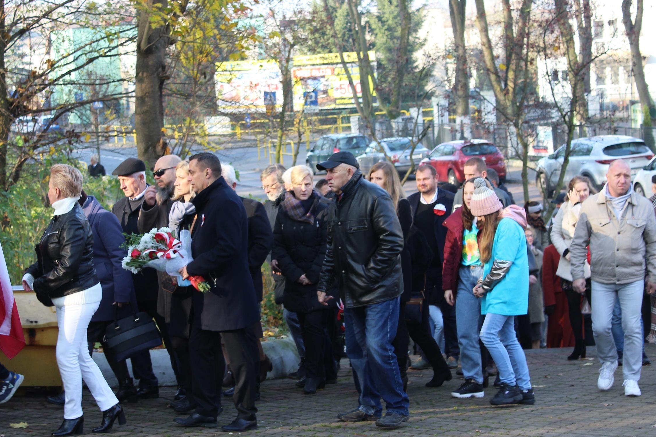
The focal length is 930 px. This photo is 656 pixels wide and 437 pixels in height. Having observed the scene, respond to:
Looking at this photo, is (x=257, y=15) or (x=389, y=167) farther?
(x=257, y=15)

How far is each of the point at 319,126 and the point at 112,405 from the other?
2796cm

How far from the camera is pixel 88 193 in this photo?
1444 centimetres

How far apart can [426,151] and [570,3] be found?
1935cm

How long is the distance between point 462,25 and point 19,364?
25642 mm

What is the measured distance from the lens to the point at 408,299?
7.70 m

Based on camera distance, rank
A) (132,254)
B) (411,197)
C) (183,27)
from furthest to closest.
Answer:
1. (183,27)
2. (411,197)
3. (132,254)

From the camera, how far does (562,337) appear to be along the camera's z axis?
1104cm

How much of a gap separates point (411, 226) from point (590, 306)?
7.89ft

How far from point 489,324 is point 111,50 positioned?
7913 mm

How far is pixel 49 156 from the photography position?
13.1 meters

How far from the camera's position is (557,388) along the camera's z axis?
331 inches

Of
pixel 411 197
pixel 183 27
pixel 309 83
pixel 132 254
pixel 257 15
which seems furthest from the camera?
pixel 309 83

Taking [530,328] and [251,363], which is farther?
[530,328]

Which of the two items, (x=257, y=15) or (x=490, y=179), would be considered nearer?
(x=490, y=179)

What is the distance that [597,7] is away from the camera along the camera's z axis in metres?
21.5

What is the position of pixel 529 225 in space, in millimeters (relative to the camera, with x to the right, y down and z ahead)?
(2384, 83, 11043)

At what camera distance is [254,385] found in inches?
269

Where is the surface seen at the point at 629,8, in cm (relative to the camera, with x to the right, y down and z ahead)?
(1040, -724, 3228)

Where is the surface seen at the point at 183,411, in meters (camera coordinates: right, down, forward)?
(-1.14, 1.53, 7.34)

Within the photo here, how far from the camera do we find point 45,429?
677cm

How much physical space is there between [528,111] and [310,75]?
34.3ft

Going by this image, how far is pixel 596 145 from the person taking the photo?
2792 centimetres
